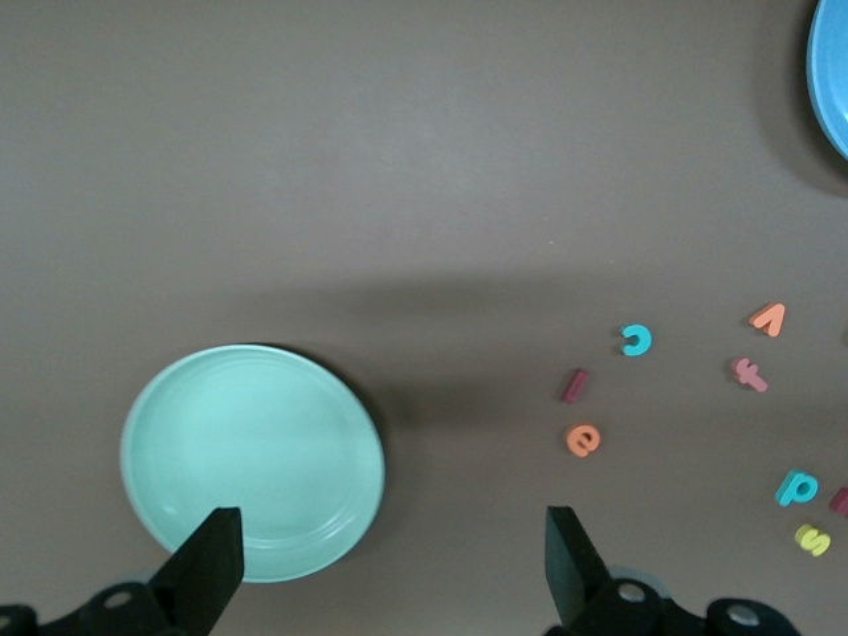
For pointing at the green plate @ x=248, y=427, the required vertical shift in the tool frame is down.
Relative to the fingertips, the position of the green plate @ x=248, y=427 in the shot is higher.
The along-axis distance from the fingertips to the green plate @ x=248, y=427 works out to 0.238 metres.
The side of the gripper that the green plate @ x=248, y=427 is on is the left.
